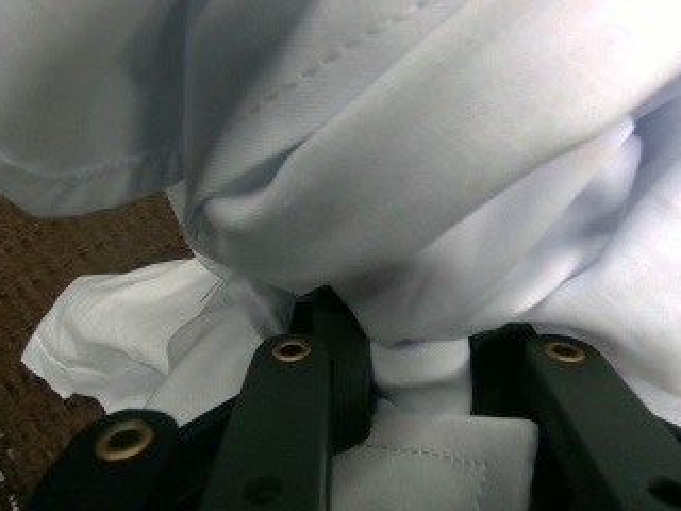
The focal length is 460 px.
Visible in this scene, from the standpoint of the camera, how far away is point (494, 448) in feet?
0.222

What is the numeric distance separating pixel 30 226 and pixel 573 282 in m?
0.326

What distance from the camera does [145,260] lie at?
0.300 meters

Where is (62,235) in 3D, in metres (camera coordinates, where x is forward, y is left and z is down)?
(0.300, 0.177, -0.013)

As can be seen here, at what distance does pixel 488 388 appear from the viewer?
81mm

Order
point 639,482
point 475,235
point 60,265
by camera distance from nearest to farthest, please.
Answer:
1. point 639,482
2. point 475,235
3. point 60,265

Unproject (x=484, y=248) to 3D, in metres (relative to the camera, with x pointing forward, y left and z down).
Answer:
(0.073, -0.023, -0.001)

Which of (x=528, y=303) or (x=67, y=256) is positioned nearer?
(x=528, y=303)

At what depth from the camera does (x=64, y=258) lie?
0.972 ft

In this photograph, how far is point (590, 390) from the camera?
0.209 feet

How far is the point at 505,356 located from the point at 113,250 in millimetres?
282

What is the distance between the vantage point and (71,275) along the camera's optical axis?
29.4cm

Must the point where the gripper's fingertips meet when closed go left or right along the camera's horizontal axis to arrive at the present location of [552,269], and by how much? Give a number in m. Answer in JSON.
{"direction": "right", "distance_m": 0.023}

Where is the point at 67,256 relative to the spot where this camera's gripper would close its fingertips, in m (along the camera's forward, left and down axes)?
(0.183, 0.186, -0.007)

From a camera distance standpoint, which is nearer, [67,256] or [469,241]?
[469,241]

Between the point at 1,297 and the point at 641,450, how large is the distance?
0.338 m

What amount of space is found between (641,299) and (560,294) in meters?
0.013

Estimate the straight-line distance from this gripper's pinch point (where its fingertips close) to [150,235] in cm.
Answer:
23.7

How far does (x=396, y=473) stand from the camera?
0.233 feet

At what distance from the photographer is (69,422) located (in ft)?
0.899

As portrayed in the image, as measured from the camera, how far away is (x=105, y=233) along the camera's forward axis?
11.91 inches

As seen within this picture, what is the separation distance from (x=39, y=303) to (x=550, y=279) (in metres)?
0.306

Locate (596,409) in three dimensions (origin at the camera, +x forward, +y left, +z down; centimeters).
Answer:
(6.0, -3.4, 2.1)

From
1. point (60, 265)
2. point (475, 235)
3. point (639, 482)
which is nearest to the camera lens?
point (639, 482)

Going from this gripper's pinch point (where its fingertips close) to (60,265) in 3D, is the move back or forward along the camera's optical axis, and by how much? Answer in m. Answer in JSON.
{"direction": "forward", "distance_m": 0.182}

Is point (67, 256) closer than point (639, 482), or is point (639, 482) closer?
point (639, 482)
